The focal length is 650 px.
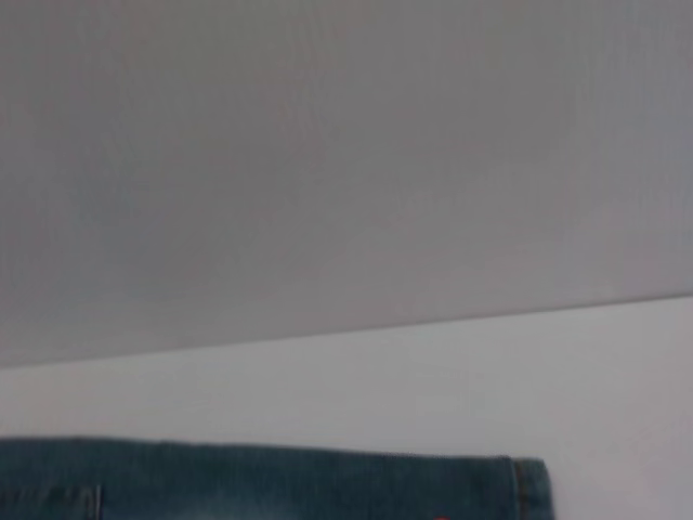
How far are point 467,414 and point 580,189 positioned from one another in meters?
0.146

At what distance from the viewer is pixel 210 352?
487 millimetres

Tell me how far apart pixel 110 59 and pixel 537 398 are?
0.997 ft

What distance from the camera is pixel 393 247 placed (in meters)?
0.415

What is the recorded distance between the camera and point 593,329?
41.6 centimetres

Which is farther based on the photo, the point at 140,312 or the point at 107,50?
the point at 140,312

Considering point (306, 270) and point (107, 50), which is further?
point (306, 270)

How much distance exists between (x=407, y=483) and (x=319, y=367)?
0.113 m

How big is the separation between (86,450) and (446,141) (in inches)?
11.85

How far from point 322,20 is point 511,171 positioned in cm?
13.3

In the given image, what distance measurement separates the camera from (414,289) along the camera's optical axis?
0.437m

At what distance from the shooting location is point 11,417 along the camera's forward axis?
481 millimetres

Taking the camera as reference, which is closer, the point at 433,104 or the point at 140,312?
the point at 433,104

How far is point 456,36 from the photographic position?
0.325 m

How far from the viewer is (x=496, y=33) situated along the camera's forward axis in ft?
1.057

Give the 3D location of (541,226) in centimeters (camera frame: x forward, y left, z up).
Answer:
(39.5, -11.3, 2.1)

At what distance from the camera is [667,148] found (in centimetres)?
35.2

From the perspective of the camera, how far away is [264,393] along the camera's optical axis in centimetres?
44.0

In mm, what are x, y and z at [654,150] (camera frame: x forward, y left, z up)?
(354, -160, 60)

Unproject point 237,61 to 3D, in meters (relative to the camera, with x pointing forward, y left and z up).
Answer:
(0.345, 0.061, 0.105)

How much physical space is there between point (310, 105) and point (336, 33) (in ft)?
0.141
